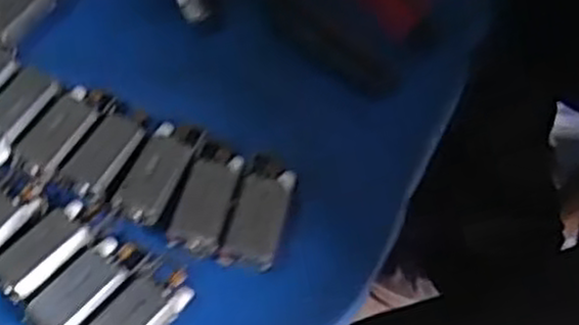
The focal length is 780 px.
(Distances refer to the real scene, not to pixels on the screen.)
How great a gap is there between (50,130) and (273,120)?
90 millimetres

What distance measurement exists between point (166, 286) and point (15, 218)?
0.06 m

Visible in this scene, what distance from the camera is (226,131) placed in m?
0.31

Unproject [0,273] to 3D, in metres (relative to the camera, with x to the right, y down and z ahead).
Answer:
(-0.101, 0.039, 0.259)

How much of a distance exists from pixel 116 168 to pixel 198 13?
0.279 ft

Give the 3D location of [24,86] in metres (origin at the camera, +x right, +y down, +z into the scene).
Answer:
(-0.106, -0.031, 0.300)

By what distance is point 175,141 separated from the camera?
0.30 meters

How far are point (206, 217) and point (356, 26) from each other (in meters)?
0.12

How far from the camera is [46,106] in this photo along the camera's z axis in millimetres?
298

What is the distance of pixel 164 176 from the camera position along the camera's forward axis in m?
0.29

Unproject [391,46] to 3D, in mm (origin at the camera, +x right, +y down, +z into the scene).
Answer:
(43, -49, 347)

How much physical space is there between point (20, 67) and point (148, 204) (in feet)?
0.27

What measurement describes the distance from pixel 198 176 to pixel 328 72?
0.270 feet

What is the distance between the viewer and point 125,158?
28.9 centimetres

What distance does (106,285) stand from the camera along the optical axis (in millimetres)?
260

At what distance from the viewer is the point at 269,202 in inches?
11.50

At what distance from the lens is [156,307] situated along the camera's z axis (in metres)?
0.26

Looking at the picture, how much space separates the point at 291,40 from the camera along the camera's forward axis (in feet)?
1.11
